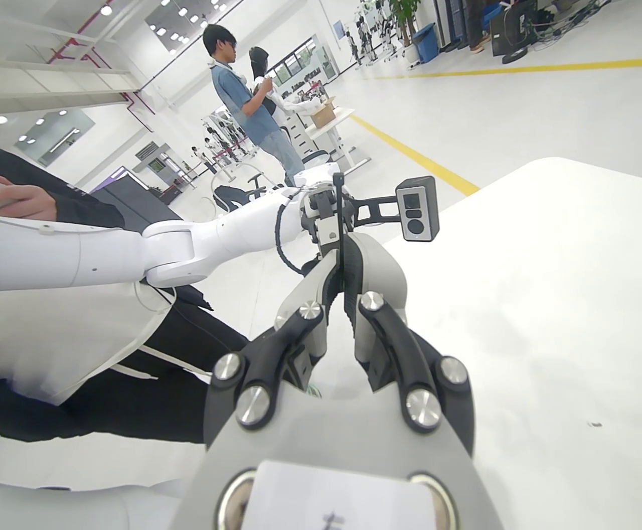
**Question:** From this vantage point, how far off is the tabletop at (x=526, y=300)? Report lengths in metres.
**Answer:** 0.390 metres or so.

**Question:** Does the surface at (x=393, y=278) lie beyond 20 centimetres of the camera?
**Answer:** No

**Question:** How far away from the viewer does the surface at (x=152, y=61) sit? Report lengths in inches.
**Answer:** The depth is 207.2 inches.

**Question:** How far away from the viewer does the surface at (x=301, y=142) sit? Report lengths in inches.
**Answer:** Maybe 130.9 inches.

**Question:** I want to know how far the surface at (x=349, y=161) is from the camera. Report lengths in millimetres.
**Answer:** Around 2824 millimetres.

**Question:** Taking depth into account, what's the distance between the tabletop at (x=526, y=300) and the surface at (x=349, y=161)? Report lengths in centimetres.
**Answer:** My estimate is 271.3 centimetres.

